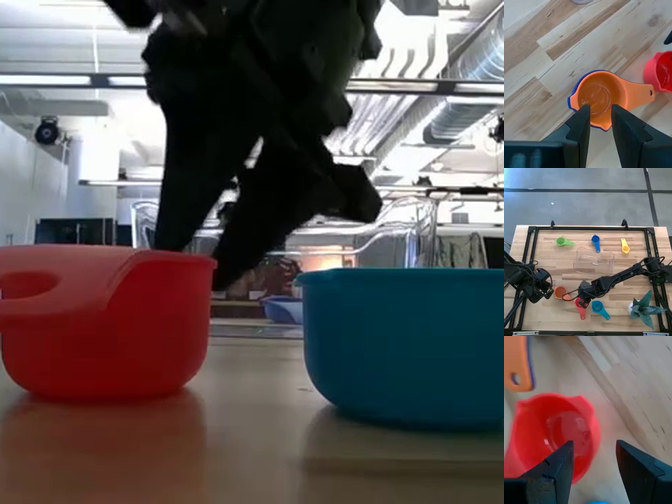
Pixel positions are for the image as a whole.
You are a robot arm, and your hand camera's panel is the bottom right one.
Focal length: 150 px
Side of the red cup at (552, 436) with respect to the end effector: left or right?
left
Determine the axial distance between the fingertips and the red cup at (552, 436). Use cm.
4.8 cm
